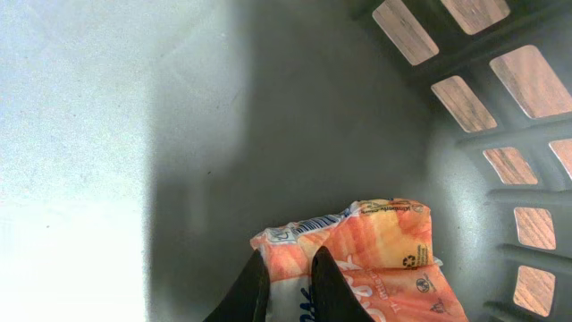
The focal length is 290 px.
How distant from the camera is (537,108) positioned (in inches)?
3.58

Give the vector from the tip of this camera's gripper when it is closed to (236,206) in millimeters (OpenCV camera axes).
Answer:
(-17, -18, 8)

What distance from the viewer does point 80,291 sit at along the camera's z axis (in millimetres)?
90

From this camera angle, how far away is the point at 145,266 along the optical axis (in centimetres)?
9.5

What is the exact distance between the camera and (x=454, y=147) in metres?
0.122

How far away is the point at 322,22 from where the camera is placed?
112 millimetres

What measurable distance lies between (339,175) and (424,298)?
0.163 feet

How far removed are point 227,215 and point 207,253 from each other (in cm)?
1.5

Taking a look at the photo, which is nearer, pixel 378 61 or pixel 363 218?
pixel 363 218

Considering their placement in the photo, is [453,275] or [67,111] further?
[453,275]

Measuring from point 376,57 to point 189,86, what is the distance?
7.3 cm

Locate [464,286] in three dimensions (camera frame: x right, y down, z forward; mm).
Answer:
(76, 54, 123)

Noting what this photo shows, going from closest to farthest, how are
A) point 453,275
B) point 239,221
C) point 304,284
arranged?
point 304,284 < point 239,221 < point 453,275

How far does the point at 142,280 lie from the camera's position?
0.312 feet

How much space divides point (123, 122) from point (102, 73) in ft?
0.054

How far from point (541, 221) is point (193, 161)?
5.29 inches

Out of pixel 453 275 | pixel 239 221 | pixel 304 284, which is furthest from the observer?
pixel 453 275

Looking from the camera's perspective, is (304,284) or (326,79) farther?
(326,79)

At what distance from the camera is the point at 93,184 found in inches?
3.61

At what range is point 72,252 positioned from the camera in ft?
0.295

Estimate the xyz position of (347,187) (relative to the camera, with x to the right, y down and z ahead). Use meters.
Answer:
(0.023, 0.010, 0.115)

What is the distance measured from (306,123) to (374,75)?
0.035 m

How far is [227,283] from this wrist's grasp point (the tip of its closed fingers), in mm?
24

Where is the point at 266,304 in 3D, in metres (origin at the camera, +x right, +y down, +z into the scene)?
(-0.006, 0.040, 0.082)

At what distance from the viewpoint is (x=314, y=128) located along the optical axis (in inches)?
4.41

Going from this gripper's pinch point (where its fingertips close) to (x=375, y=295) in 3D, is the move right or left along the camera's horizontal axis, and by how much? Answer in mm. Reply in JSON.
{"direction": "right", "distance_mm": 27}

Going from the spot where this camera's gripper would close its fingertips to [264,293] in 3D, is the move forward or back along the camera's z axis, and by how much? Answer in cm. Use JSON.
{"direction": "back", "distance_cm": 2.0}
